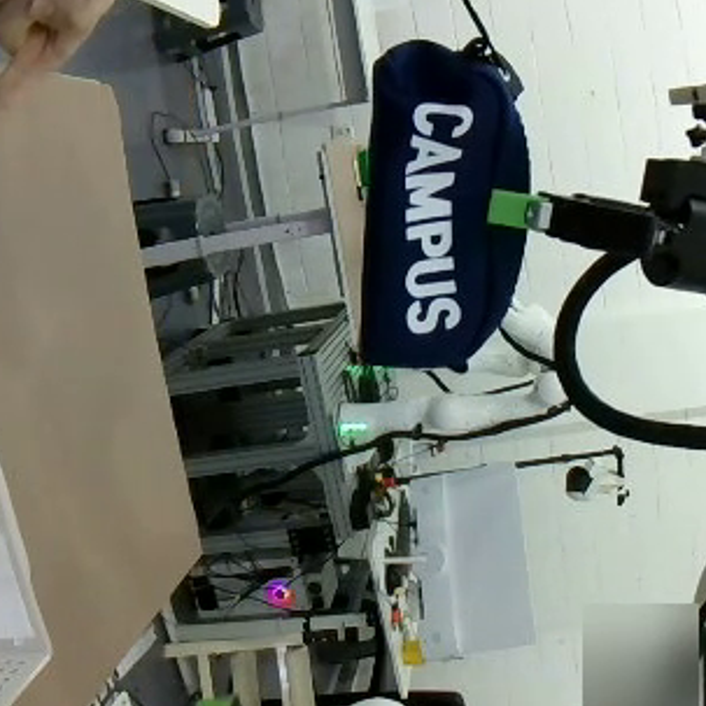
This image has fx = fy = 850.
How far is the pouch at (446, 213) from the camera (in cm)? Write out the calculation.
Actual span ≈ 20.2 cm
Edge pixels: (439, 368), (455, 50)
Span in the image = √((455 − 439)² + (368 − 50)²) = 318 px
Depth = focal length × actual span / span in the image = 850 × 20.2 / 318 = 54.0 cm
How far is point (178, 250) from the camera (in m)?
2.228
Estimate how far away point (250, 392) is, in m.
2.846
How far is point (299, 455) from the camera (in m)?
2.696
